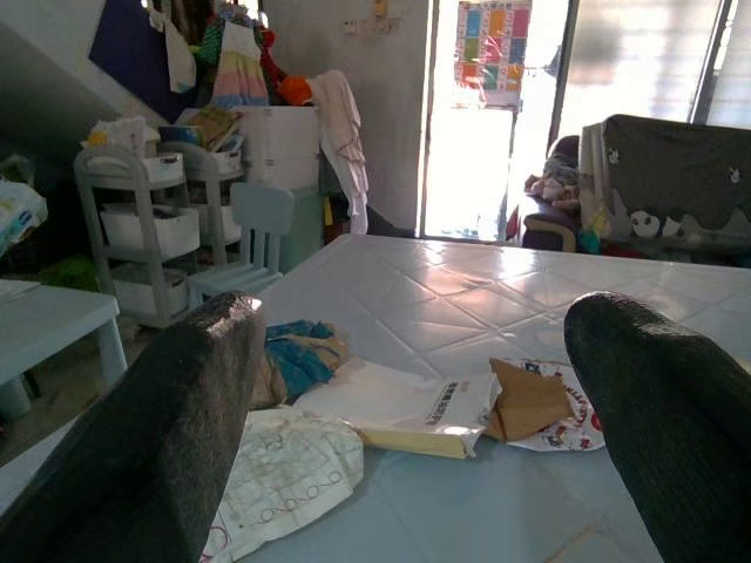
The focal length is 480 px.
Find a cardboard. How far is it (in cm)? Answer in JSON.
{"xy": [530, 404], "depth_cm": 38.3}
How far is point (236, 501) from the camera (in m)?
0.266
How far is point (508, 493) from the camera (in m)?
0.311
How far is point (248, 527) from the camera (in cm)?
25.8
